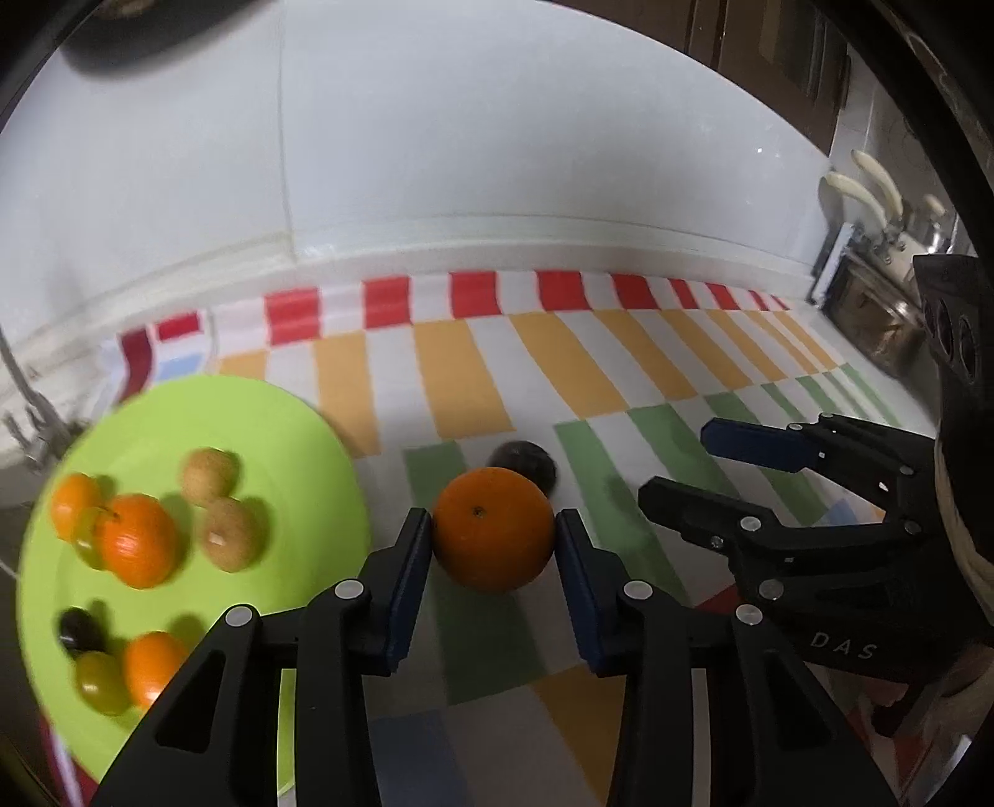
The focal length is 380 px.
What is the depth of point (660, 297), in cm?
32.5
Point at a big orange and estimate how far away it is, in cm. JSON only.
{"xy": [495, 533], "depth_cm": 10.4}
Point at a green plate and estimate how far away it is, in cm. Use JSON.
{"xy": [298, 483], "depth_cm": 14.4}
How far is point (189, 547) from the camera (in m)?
0.122
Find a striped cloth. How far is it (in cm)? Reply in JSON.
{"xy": [426, 371], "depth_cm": 22.1}
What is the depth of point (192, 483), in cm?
12.4
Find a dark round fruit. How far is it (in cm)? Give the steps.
Pixel: (522, 458)
Endpoints: (497, 447), (556, 478)
Size in the image = √((556 − 497)² + (478 − 447)²) = 67 px
Actual size ≈ 2.8 cm
Distance from the camera = focal length × actual size ÷ size in the image = 380 × 2.8 ÷ 67 = 15.9 cm
